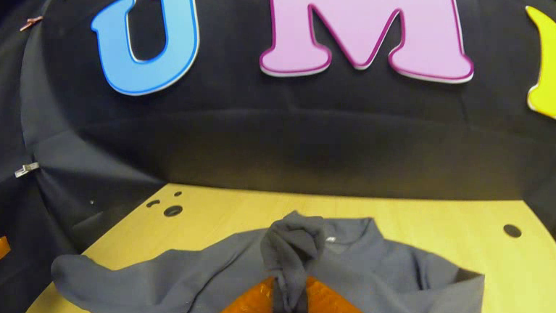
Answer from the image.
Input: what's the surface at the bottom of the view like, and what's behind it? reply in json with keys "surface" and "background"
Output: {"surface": "pale yellowish tabletop with dark holes", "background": "black fabric or sheet"}
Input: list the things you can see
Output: grey garment, colourful letters, table, black backdrop, clips, orange gripper
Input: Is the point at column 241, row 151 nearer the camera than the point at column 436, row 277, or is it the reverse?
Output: point at column 436, row 277
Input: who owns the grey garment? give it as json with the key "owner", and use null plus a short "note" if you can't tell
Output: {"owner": null, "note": "can't tell from the photo"}
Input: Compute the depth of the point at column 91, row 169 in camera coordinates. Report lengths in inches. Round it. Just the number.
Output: 21
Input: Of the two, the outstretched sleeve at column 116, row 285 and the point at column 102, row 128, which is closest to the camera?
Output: outstretched sleeve at column 116, row 285
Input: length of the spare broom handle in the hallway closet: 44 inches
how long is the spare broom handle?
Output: 44 inches
